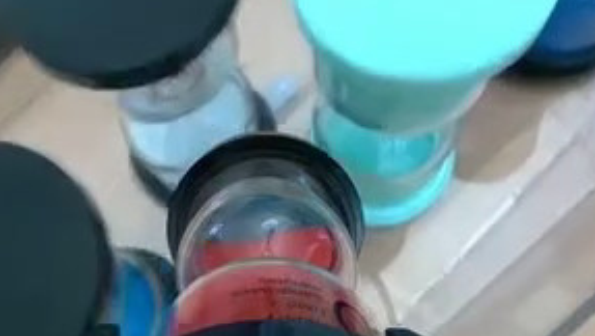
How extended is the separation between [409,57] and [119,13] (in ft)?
0.158

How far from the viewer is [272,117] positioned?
21.5 cm

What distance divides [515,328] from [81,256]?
0.453ft

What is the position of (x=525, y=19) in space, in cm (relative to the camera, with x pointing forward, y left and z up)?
(11.5, -3.5, 2.3)

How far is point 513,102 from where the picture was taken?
0.721 feet

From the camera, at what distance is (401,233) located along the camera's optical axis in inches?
8.16

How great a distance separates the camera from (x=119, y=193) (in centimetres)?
21.3

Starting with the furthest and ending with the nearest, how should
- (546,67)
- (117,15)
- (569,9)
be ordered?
(546,67)
(569,9)
(117,15)

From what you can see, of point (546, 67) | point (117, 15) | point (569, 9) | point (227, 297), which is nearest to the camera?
point (227, 297)

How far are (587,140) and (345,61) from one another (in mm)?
128

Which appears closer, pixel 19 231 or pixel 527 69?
pixel 19 231

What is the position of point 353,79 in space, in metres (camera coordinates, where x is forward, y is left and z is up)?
(0.118, -0.009, 0.015)

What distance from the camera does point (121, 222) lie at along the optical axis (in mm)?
210

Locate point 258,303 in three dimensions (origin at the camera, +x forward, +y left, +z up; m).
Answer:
(0.089, 0.005, -0.018)

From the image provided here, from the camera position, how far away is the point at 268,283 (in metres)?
0.094

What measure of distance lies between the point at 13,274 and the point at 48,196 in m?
0.014

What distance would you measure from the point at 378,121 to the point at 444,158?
0.215ft

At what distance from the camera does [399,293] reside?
0.661 ft

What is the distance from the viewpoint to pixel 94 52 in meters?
0.111

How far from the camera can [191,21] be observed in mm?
113

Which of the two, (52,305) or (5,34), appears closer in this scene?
(52,305)

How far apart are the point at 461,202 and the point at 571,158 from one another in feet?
0.112
